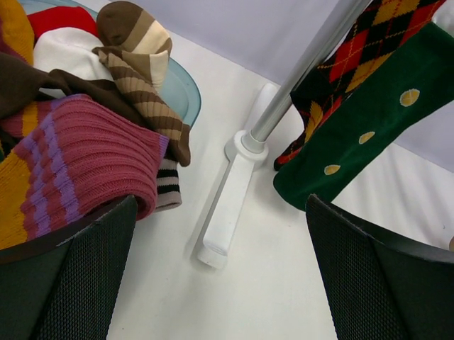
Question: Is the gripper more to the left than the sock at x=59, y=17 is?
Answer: no

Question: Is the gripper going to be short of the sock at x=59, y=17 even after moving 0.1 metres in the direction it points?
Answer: yes

